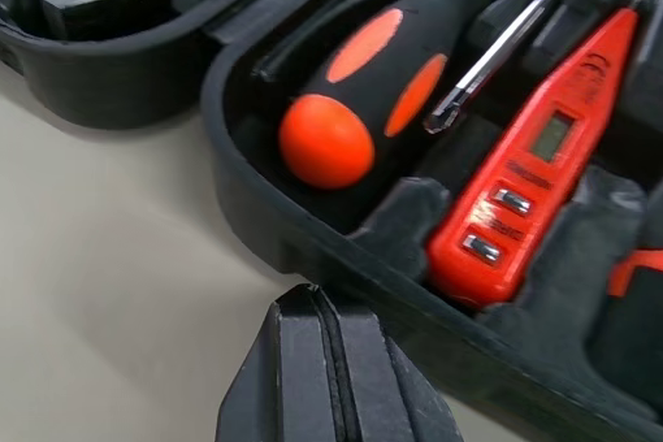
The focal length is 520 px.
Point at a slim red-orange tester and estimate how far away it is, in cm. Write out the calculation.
Position in the image: (525, 178)
Opposite edges: (505, 132), (579, 175)
Apparent span = √((579 - 505)² + (175 - 132)²) = 86 px
Actual span ≈ 1.8 cm
Distance = focal length × actual span / apparent span = 520 × 1.8 / 86 = 10.9 cm
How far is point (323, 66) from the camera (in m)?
0.11
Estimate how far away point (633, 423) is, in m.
0.08
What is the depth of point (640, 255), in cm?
10.4
